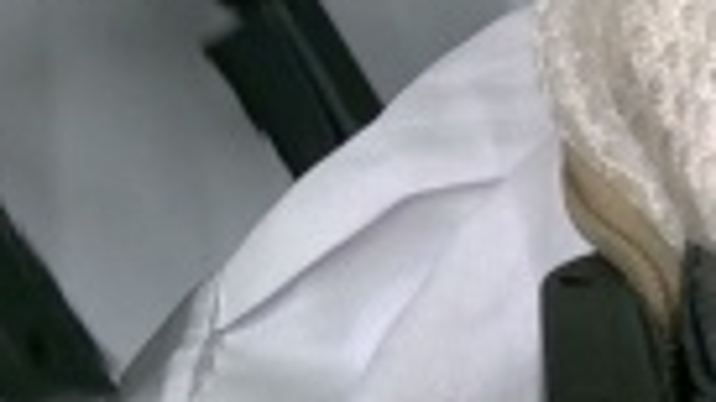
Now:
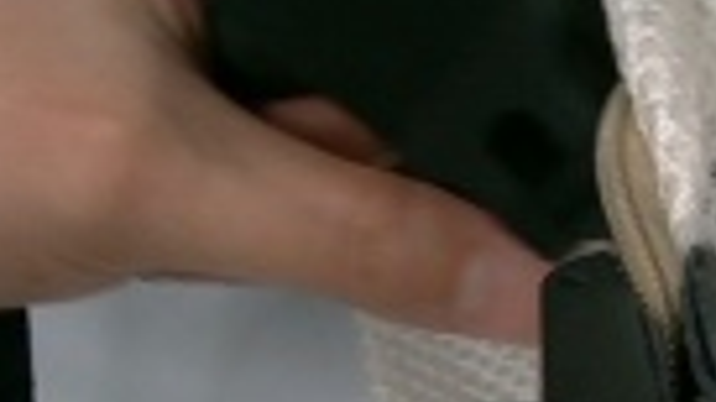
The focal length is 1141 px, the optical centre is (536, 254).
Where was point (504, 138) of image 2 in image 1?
moved
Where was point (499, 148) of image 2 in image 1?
moved
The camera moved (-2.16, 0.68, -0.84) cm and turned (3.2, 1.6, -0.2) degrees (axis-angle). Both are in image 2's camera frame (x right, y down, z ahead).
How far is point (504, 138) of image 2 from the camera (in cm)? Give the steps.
In image 1: it moved, so can't triangulate
Depth by eye ≈ 14.2 cm
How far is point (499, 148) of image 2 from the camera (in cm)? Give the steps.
In image 1: it moved, so can't triangulate
Depth by eye ≈ 14.2 cm
